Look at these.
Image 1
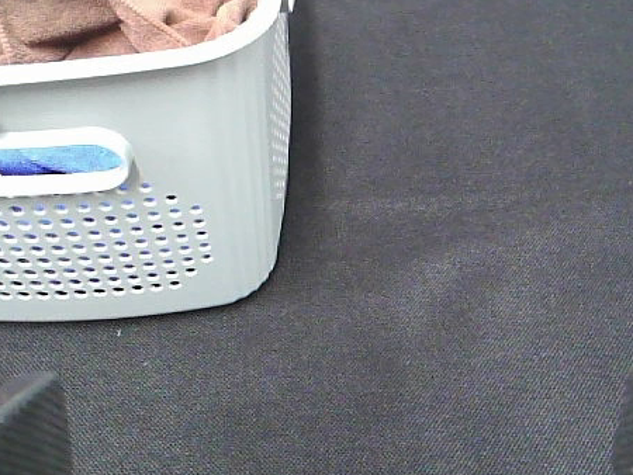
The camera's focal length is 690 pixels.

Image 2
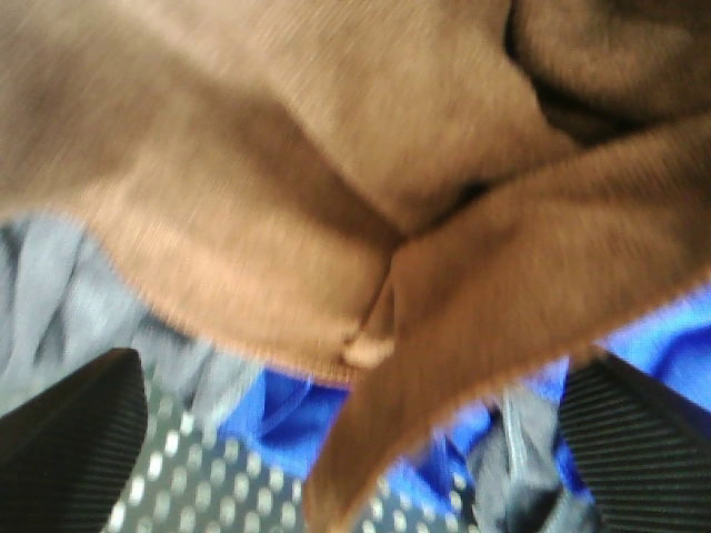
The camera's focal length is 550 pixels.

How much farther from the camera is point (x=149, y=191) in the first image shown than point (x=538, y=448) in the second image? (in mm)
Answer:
134 millimetres
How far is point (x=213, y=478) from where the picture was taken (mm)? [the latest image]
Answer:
~210 millimetres
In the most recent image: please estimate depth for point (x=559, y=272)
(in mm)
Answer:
~103 millimetres
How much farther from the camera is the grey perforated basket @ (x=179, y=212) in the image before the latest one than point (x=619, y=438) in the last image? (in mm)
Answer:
251 millimetres
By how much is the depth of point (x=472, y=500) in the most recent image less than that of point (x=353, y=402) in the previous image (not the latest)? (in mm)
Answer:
158 millimetres
